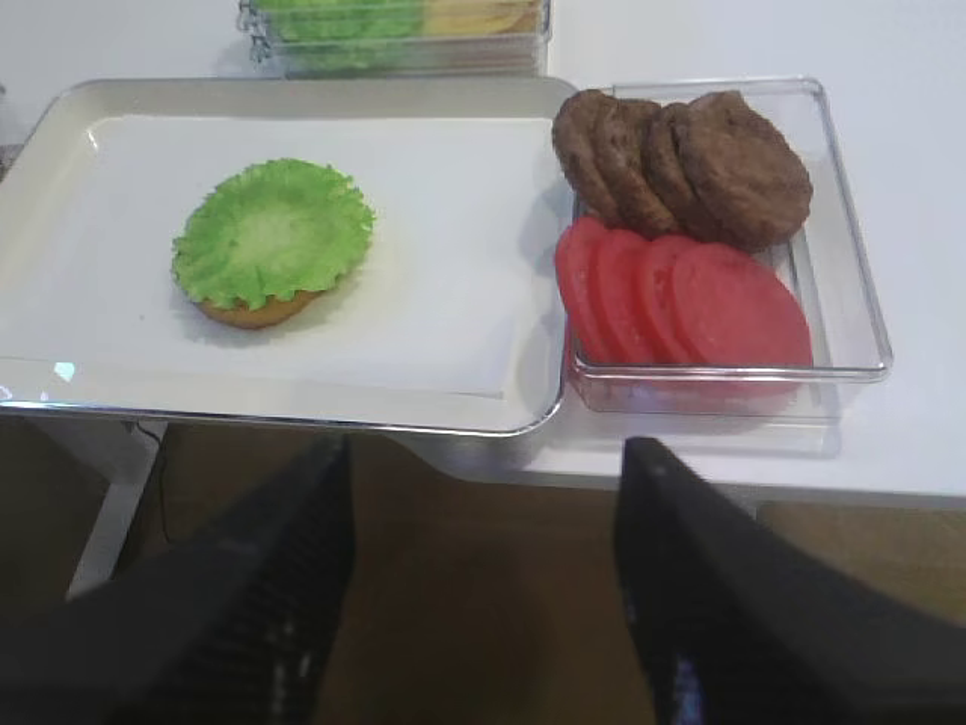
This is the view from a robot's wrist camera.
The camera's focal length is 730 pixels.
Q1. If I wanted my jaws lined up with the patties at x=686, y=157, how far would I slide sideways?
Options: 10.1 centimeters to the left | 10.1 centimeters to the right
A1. 10.1 centimeters to the right

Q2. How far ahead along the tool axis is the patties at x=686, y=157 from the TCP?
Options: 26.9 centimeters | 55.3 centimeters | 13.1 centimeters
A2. 26.9 centimeters

